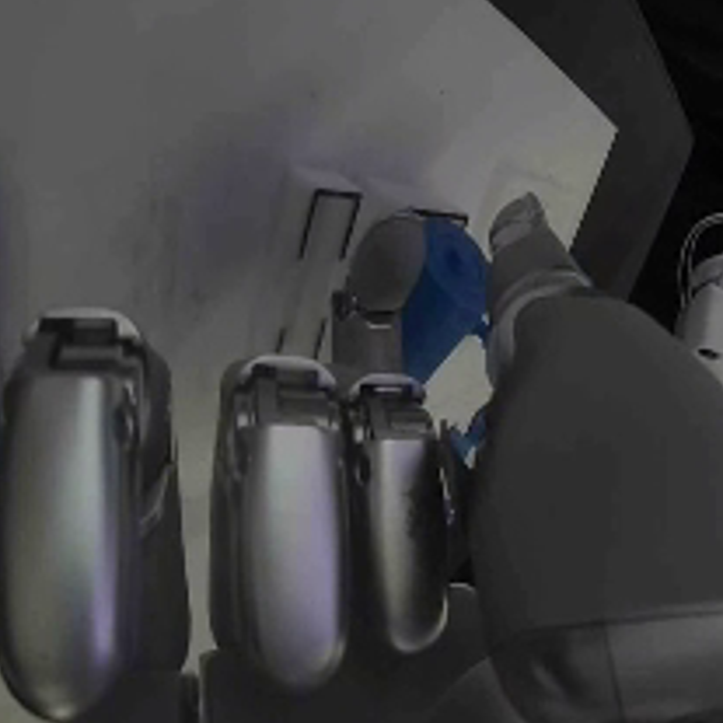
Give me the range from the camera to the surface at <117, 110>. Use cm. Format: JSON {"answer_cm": 9.3}
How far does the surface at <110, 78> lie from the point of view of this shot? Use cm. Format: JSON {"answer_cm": 8.8}
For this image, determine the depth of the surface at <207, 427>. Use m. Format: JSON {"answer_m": 0.160}
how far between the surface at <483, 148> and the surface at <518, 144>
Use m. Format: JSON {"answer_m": 0.032}
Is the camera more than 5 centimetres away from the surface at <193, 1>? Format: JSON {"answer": true}
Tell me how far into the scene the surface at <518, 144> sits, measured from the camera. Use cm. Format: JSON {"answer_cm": 21.4}
